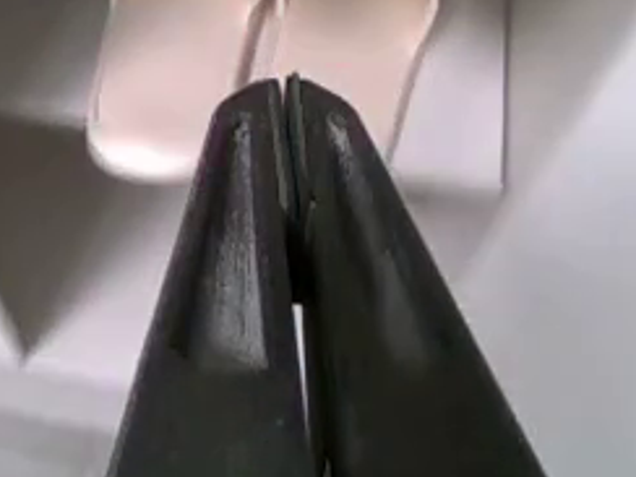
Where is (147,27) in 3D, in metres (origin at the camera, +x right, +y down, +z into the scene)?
(-0.095, -0.117, 0.460)

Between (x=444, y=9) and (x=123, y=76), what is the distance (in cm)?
19.4

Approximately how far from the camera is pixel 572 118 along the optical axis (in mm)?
287

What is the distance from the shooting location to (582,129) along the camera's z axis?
28.4 cm

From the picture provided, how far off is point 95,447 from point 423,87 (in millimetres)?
477

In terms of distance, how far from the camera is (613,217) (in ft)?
0.988

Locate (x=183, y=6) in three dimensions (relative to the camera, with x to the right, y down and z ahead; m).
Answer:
(-0.076, -0.131, 0.468)

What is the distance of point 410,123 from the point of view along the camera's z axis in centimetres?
47.0

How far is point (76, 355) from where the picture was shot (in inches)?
25.21

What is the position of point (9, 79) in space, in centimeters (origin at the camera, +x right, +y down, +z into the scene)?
(-17.0, -8.7, 45.0)

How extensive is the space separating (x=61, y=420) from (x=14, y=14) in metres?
0.418

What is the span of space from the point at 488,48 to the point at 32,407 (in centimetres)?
50.2

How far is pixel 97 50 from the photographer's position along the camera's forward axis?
0.459 m

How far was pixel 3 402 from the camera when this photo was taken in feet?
2.465

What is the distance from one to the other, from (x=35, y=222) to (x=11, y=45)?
238 millimetres

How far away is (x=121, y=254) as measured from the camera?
0.673m

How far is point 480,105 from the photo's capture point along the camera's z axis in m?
0.485
